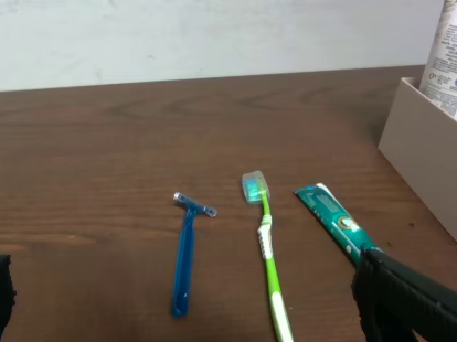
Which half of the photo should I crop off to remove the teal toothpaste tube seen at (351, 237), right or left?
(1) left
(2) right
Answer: (2) right
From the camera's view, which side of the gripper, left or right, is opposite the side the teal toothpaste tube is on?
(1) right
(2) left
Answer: (2) left
